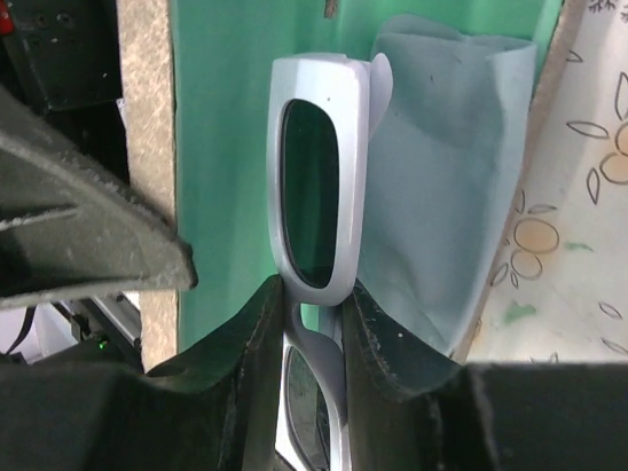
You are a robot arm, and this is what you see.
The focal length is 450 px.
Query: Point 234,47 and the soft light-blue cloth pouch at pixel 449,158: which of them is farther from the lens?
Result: The soft light-blue cloth pouch at pixel 449,158, it's more distant.
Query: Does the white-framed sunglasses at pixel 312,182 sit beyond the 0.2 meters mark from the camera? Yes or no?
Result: No
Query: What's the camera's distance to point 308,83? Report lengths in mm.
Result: Looks like 103 millimeters.
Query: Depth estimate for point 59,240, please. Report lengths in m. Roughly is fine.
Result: 0.12 meters.
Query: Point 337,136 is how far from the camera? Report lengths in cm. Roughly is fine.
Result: It's 10 centimeters away.
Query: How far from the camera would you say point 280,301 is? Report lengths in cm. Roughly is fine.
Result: About 13 centimeters from the camera.
